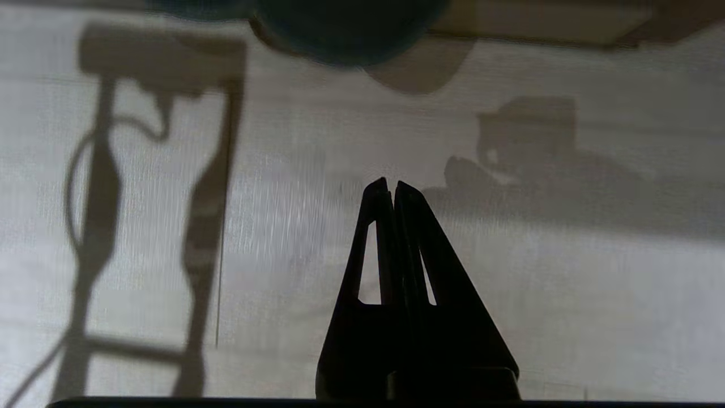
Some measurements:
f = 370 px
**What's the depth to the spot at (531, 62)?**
23.8 centimetres

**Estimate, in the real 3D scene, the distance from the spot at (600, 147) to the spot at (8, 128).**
43.3 centimetres

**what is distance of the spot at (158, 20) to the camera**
25.9 centimetres

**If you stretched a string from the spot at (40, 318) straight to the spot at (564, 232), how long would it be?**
40.7 centimetres

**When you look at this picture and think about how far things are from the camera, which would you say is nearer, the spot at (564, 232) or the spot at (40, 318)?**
the spot at (564, 232)

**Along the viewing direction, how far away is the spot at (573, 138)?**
24.1 centimetres

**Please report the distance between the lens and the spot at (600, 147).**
24.0 centimetres

